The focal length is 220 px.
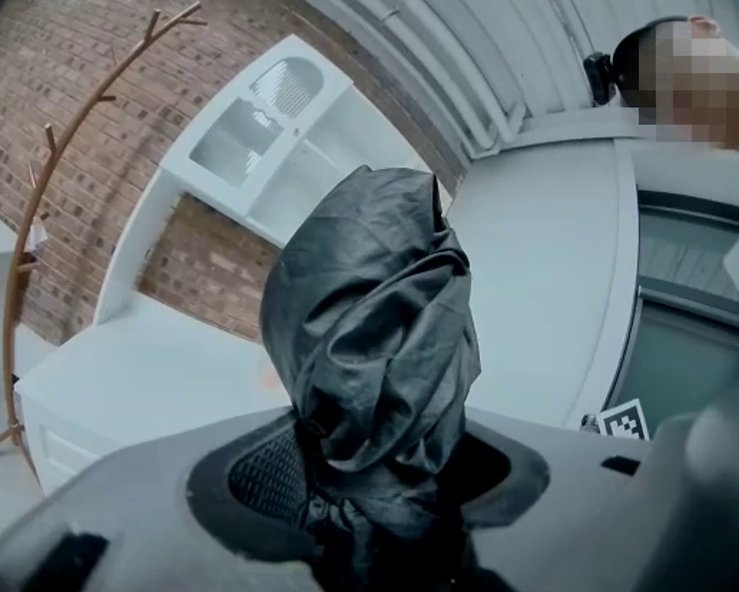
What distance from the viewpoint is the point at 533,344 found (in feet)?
2.520

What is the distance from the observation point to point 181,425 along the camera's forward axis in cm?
35.0

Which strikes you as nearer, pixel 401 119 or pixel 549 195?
pixel 549 195

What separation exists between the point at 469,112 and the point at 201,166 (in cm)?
140.5

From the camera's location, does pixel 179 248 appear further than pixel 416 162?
No

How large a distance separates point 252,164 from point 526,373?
1.218m

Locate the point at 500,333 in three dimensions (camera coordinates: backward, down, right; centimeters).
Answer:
(-89.0, 16.7, 59.4)

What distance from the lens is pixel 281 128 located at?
544 millimetres

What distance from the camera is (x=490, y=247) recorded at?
44.23 inches

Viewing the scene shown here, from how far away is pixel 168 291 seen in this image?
27.32 inches

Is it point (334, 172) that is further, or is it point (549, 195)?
point (549, 195)

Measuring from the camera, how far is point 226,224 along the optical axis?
0.779 metres

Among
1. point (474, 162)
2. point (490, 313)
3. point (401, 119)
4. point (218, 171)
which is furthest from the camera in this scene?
point (474, 162)

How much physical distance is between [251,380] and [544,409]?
3.640 feet

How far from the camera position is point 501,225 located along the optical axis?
1.124m

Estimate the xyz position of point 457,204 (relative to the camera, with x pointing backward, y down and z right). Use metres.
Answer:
(-1.463, -0.674, 0.645)

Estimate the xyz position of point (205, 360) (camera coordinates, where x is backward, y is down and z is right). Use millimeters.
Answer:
(-648, 231, -588)

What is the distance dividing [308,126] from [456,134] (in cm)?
129.7

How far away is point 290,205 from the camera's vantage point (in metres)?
0.842

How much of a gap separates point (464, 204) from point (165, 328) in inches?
71.90

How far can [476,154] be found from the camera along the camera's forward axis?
1.284 meters

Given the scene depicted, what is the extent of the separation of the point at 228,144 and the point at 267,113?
0.501ft

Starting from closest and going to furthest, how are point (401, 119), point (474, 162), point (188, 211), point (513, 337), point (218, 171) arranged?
point (218, 171)
point (188, 211)
point (513, 337)
point (401, 119)
point (474, 162)
